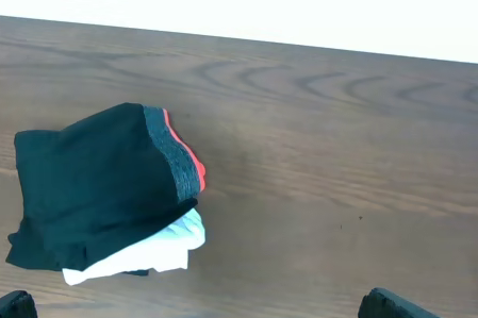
Query: If the black trousers seen at [91, 185] swapped spots with whatever lies at the centre of the frame, would the black trousers seen at [91, 185] head left or right?
Result: right
Query: Should someone behind the camera, looking the same way, grab the black trousers seen at [91, 185] with their right or left hand to avoid reaching across their body?
Result: left
